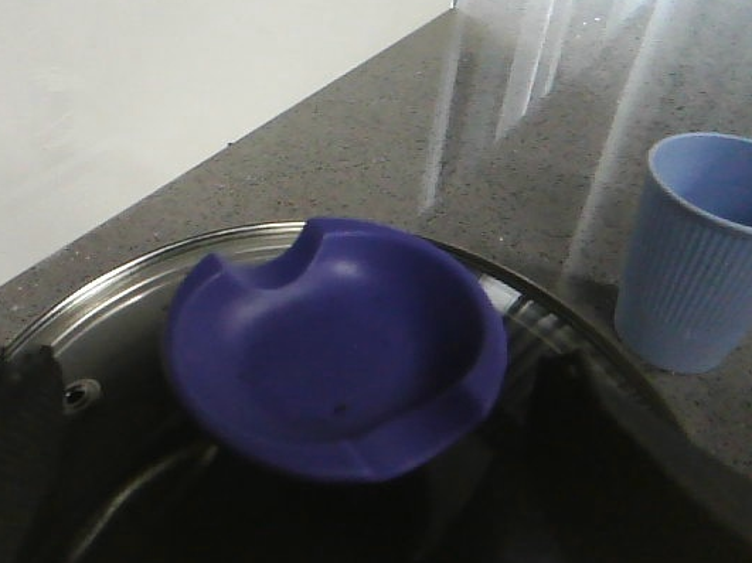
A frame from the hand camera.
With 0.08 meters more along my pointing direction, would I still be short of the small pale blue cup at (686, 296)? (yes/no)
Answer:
yes
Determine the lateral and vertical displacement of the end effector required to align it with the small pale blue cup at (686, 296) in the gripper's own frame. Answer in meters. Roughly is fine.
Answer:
right by 0.19 meters / down by 0.09 meters
